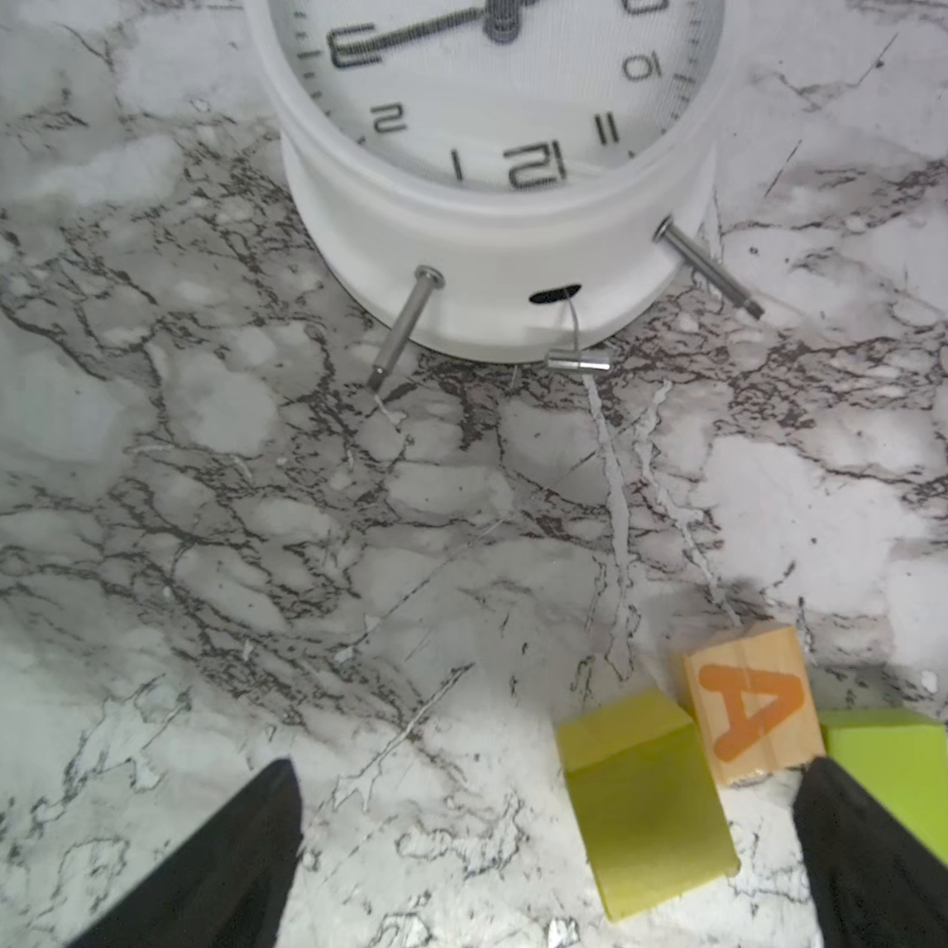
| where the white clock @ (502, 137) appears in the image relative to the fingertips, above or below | Above. |
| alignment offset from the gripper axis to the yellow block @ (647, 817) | 2.2 cm to the right, 2.3 cm down. |
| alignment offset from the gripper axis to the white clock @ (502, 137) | 0.7 cm to the left, 9.5 cm up. |
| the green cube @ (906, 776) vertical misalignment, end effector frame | 3.3 cm down. |
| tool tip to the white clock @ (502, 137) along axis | 7.3 cm. |
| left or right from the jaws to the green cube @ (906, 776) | Right. |
